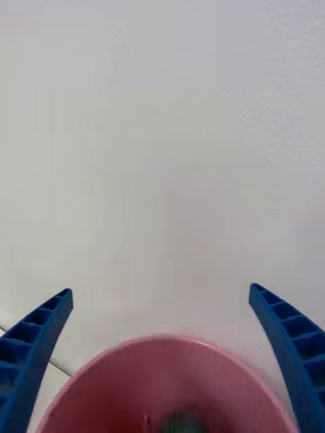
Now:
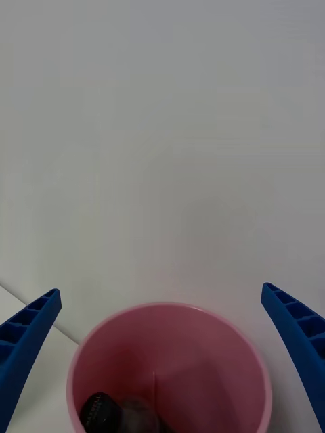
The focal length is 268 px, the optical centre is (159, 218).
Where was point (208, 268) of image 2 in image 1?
[202, 288]
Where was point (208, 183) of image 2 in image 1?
[196, 181]
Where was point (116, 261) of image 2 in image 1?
[87, 279]
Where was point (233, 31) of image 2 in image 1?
out of view
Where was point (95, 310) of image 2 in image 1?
[70, 333]
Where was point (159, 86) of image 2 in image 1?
[119, 48]
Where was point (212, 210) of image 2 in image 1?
[205, 217]
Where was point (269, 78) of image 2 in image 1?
[281, 22]
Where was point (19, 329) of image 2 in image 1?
on the gripper
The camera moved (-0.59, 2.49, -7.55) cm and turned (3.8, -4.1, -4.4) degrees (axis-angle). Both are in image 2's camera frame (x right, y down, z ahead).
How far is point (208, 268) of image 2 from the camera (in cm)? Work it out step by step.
Same point in image 1: (202, 288)
Lens distortion: small
Corrected for the turn = (202, 288) rotated by (-3.8, 4.1, 4.4) degrees = (217, 312)
Parallax in y = 312 - 268 = 44 px
Pixels from centre = 312 - 218 = 94 px
Depth = (focal length × move down - pixels from centre × move ahead) / parallax = (268 × 2.49 - 94 × (-7.55)) / 44 = (667.32 - (-709.7)) / 44 = 1377.02 / 44 = 31.3 cm
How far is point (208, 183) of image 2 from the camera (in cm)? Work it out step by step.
Same point in image 1: (196, 181)
Lens distortion: small
Corrected for the turn = (196, 181) rotated by (-3.8, 4.1, 4.4) degrees = (218, 202)
Parallax in y = 202 - 183 = 19 px
Pixels from centre = 202 - 218 = -16 px
Depth = (focal length × move down - pixels from centre × move ahead) / parallax = (268 × 2.49 - (-16) × (-7.55)) / 19 = (667.32 - 120.8) / 19 = 546.52 / 19 = 28.8 cm
